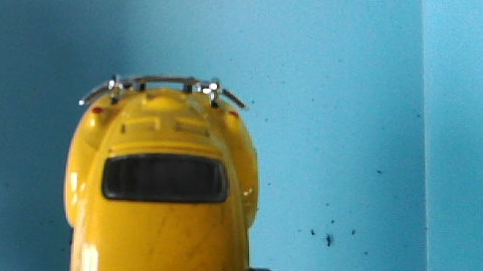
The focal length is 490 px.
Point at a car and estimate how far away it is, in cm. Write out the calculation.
Pixel: (161, 183)
Opposite edges: (71, 257), (248, 259)
Size in the image = √((248 − 71)² + (259 − 257)²) = 177 px
Physical size ≈ 3.9 cm
Distance = focal length × physical size ÷ size in the image = 490 × 3.9 ÷ 177 = 10.8 cm
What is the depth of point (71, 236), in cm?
21.0
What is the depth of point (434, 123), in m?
0.208
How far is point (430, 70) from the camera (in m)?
0.208
